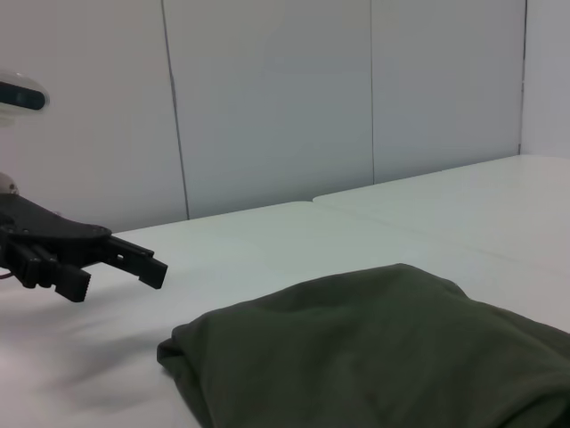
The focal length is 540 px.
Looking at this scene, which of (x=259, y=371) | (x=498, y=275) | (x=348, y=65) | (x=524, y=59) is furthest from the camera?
(x=524, y=59)

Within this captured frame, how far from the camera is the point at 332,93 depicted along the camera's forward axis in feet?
3.397

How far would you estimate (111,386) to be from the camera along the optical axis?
1.337ft

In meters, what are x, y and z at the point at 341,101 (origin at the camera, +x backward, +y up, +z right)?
(-1.048, 0.222, 0.100)

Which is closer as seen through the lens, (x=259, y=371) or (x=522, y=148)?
(x=259, y=371)

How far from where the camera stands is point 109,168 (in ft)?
2.893

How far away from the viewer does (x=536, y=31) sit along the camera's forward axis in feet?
3.866

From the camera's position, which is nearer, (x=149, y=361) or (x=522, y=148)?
(x=149, y=361)

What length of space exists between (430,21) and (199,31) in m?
0.484

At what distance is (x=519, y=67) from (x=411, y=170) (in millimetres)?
350

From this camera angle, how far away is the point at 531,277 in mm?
551

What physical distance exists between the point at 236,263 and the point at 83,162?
35.7cm

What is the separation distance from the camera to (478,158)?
123.7cm

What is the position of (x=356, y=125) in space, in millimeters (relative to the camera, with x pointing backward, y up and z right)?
(-1076, 180, 132)

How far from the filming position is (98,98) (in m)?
0.852

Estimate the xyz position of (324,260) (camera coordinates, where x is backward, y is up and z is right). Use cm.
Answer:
(-65.4, -5.5, 4.2)

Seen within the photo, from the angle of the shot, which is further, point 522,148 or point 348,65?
point 522,148

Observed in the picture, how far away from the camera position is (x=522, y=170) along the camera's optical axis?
110.7 cm

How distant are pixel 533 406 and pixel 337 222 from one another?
565 millimetres

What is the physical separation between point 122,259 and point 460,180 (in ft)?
2.501

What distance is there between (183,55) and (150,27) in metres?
0.066

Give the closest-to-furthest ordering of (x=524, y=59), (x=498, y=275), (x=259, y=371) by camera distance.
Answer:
(x=259, y=371) → (x=498, y=275) → (x=524, y=59)

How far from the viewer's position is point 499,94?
121.6 centimetres
